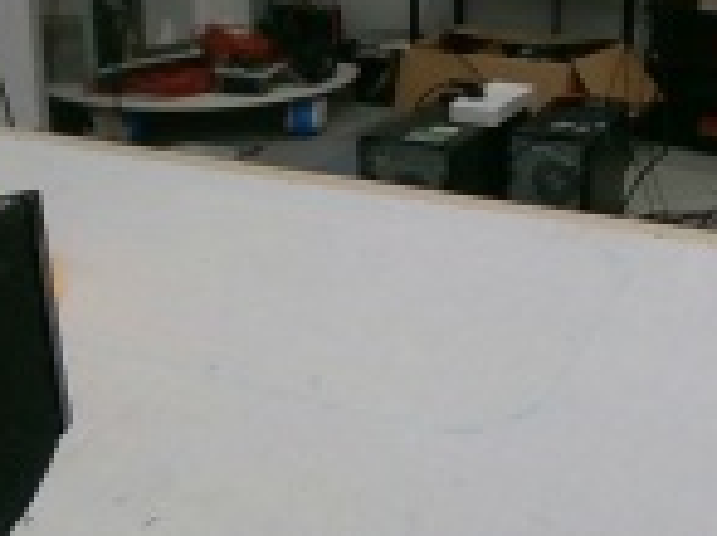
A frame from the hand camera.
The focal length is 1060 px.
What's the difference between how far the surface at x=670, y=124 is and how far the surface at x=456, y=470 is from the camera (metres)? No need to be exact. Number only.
2.6

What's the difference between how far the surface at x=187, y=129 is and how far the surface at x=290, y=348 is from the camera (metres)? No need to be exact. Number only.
2.9

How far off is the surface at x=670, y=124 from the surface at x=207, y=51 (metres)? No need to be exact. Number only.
1.4

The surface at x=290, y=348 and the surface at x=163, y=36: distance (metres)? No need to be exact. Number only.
3.1

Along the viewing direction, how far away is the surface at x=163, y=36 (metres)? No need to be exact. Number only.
3.3

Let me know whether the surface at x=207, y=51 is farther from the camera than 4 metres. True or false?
false

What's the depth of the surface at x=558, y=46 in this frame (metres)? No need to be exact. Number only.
3.1

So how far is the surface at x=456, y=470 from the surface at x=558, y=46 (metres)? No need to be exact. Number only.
2.9

